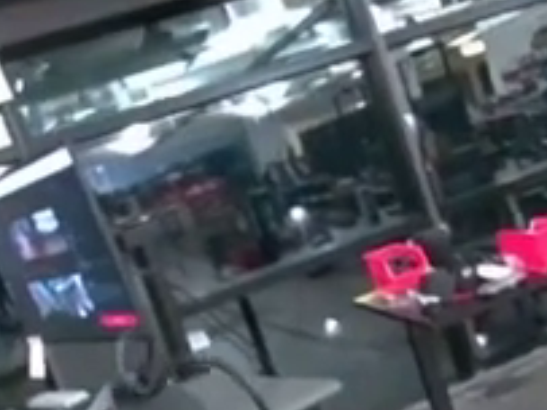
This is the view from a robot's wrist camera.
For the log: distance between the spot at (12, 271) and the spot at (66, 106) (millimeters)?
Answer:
2280 mm.
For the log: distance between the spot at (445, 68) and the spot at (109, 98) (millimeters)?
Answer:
1569 mm.
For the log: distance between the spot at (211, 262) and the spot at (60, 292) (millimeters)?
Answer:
2457 mm.
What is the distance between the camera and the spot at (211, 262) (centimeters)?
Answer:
399.6 cm.
